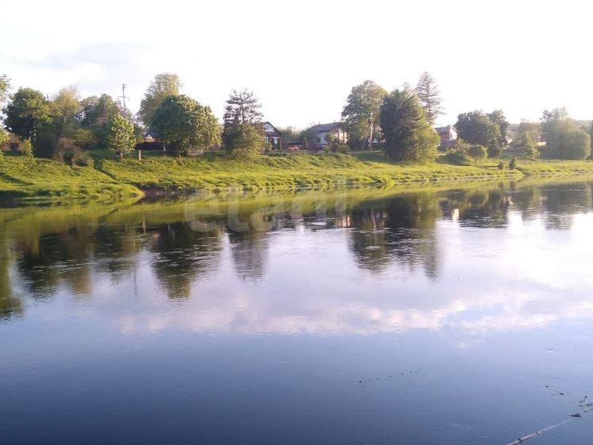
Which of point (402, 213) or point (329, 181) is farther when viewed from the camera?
point (329, 181)

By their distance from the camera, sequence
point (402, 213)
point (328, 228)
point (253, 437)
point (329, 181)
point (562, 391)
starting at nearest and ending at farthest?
point (253, 437), point (562, 391), point (328, 228), point (402, 213), point (329, 181)

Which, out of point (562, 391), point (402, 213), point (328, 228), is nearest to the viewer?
point (562, 391)

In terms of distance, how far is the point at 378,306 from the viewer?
12.6 metres

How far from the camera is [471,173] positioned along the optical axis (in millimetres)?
80170

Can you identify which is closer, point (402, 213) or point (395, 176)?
point (402, 213)

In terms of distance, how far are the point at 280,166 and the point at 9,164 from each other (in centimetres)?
3439

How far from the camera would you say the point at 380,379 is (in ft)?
28.7

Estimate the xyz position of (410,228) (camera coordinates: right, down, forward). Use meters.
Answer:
(5.32, 0.25, 25.85)

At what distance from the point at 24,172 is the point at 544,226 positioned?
50.0m

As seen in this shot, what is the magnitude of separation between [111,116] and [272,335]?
243 ft

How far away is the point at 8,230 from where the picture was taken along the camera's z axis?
27312 millimetres

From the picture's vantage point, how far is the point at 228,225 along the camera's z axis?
28141 mm

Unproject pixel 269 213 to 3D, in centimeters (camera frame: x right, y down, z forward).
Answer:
(-168, -55, 3405)

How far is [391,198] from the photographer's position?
43.6 metres

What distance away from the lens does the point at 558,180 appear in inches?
2717

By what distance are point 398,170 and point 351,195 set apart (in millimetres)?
29663

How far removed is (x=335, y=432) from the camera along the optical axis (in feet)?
23.7

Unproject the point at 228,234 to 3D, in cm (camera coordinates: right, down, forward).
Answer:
(-311, 54, 2495)

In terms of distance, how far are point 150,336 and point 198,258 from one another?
27.1ft

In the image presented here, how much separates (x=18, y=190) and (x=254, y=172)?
29.1 metres

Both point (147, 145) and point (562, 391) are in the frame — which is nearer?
point (562, 391)

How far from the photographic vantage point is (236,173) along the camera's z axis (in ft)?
216
